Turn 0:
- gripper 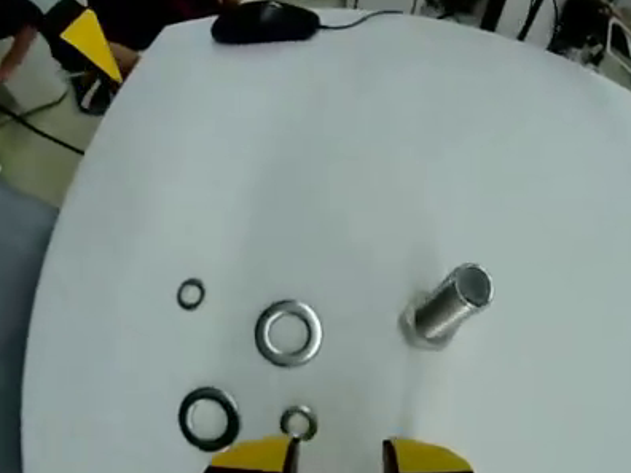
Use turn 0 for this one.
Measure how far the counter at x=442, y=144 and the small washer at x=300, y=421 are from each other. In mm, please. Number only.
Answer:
204
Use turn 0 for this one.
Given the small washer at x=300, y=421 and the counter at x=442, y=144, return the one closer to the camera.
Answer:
small washer
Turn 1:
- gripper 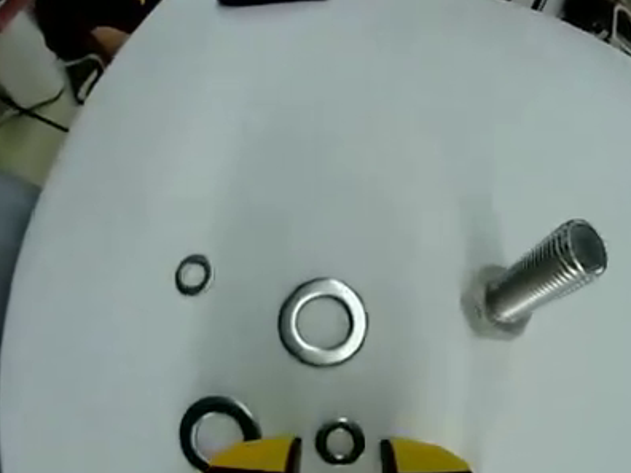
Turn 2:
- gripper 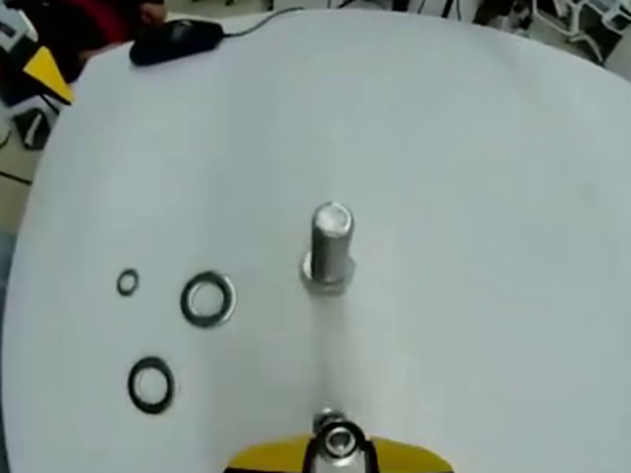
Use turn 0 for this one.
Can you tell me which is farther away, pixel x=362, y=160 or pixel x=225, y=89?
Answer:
pixel x=225, y=89
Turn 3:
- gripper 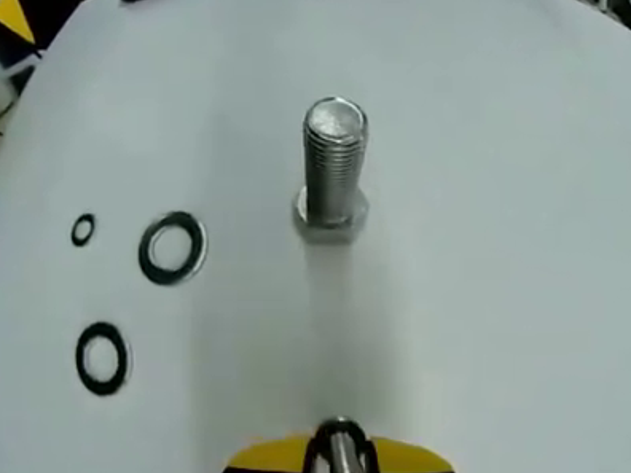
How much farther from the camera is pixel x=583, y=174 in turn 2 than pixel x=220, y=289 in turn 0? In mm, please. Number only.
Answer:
76
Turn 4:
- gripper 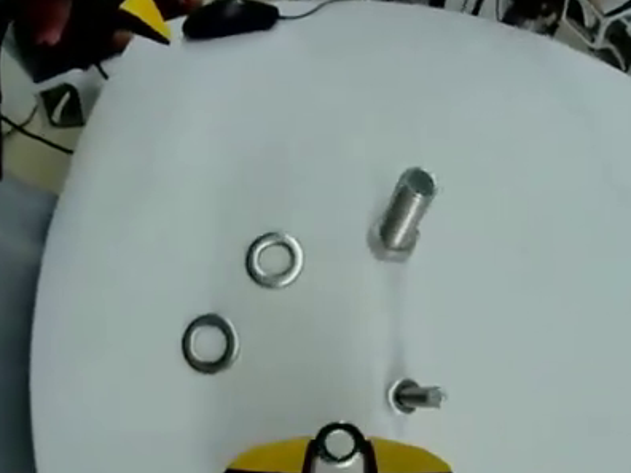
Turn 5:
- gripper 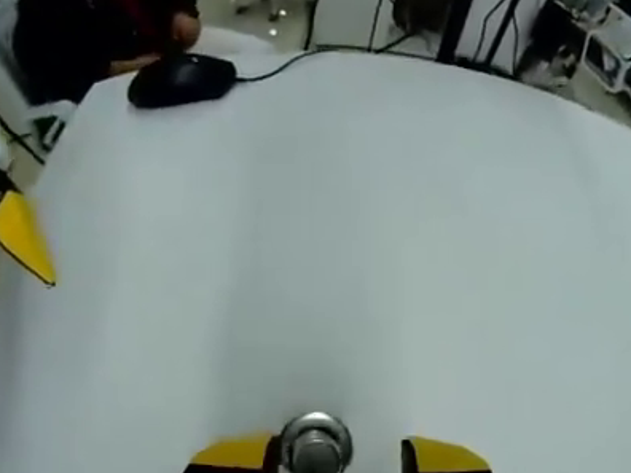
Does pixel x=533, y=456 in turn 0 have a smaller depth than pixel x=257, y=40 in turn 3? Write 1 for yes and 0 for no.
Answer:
1
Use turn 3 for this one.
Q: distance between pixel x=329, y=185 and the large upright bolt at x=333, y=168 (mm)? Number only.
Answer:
11
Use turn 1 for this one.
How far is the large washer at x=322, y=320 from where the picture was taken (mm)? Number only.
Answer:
130
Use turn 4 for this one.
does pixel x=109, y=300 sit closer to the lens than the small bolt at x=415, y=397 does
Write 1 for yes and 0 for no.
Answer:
0
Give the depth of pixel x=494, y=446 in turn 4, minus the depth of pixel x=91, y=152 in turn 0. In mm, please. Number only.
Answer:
-91
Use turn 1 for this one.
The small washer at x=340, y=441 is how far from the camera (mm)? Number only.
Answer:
109
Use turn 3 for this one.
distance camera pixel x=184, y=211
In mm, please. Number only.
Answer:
154
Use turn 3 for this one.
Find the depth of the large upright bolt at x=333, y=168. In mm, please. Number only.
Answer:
101
